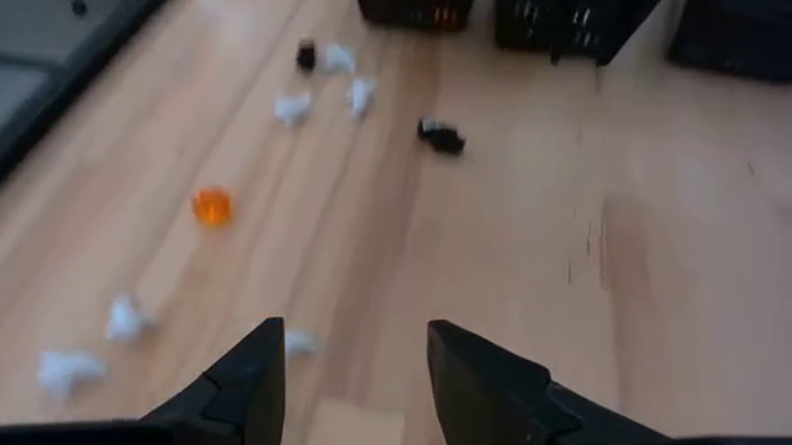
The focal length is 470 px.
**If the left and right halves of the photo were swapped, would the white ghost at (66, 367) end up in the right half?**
yes

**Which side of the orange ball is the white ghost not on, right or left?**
right

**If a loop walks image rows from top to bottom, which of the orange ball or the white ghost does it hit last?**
the white ghost

